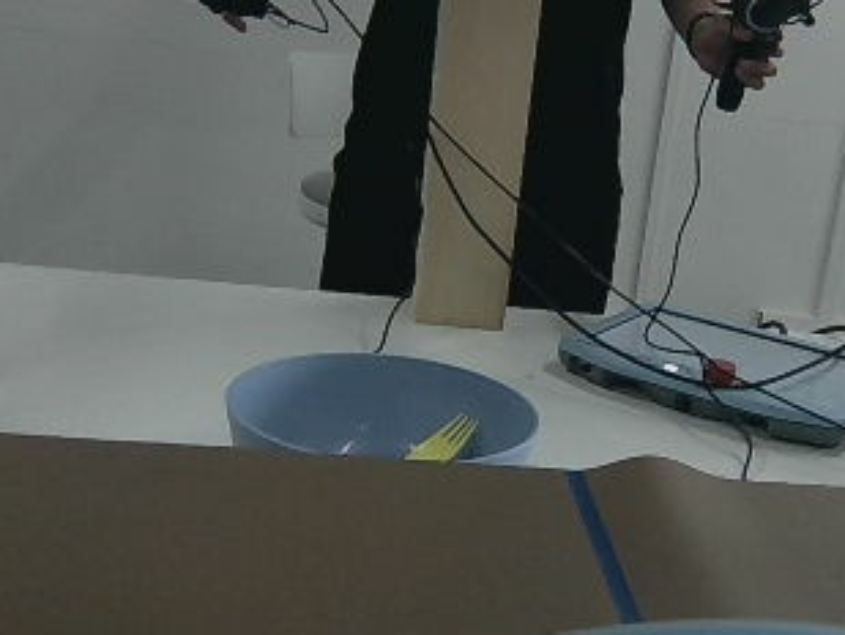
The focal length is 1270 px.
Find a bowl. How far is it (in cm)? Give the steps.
Pixel: (356, 403)
Endpoints: (227, 396), (536, 414)
Span in the image = sqrt((536 - 227)^2 + (414 - 396)^2) = 310 px
Actual span ≈ 19.4 cm
Distance from the camera = focal length * actual span / span in the image = 1270 * 19.4 / 310 = 79.5 cm
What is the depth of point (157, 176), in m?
2.44
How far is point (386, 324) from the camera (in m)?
1.25
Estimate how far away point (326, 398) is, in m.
0.86
